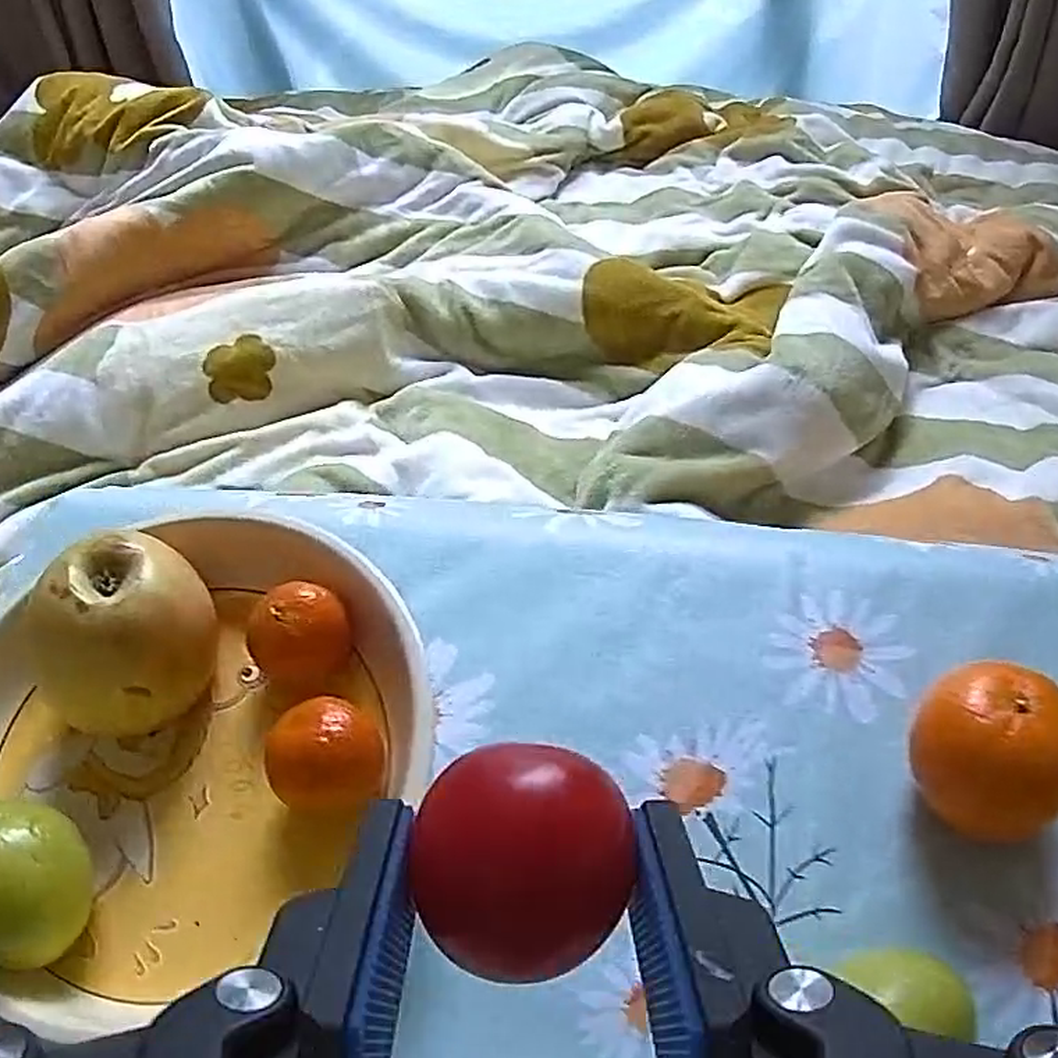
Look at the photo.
[request] With a depth crop keeping only points farther than some threshold, which of the green apple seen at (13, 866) or the small red fruit seen at (524, 834) could be kept while the other is removed?
[reply] the green apple
[request] If I tell someone standing where the camera is to look right of the small red fruit seen at (524, 834) to find the green apple, is that correct advice?
[reply] no
[request] Which edge of the image, left or right, should be trimmed inward to remove the small red fruit seen at (524, 834) while keeping the green apple?
[reply] right
[request] Which wording, closer to or farther from, turns 'the green apple is ___ the lens than the small red fruit seen at (524, 834)' into a correct statement?
[reply] farther from
